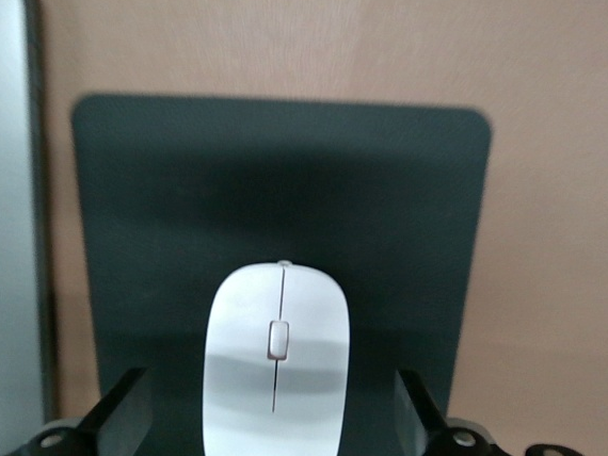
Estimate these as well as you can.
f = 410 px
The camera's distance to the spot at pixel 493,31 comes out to 15.0 cm.
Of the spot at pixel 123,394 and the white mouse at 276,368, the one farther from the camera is the white mouse at 276,368.
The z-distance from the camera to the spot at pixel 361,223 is 16.9 cm.
